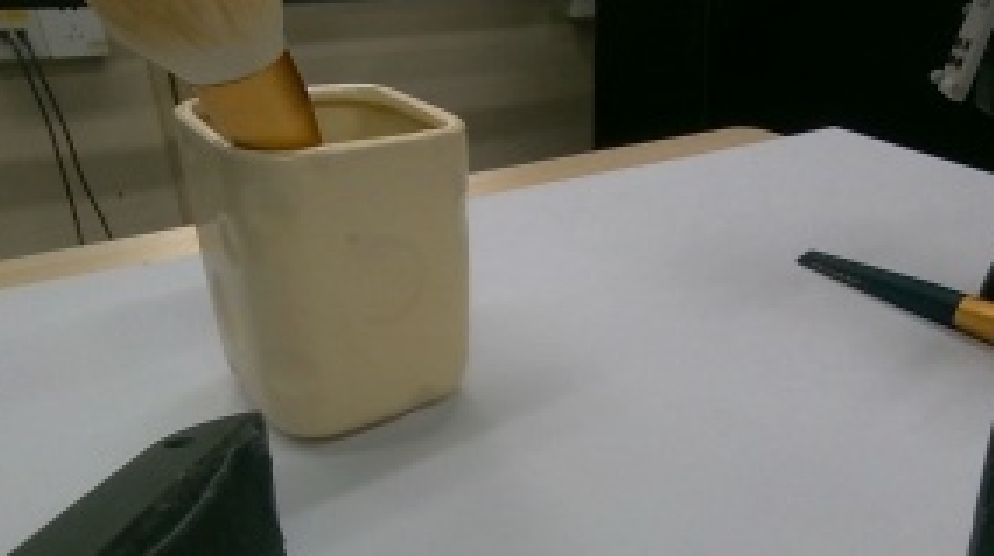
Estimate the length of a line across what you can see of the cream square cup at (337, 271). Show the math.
True size ≈ 13.2 cm
Edge pixels: (316, 87), (356, 428)
Apparent size = √((356 − 316)² + (428 − 87)²) = 343 px
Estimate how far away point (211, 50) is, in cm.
18.9
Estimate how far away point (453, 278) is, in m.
0.277
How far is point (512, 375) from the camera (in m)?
0.326
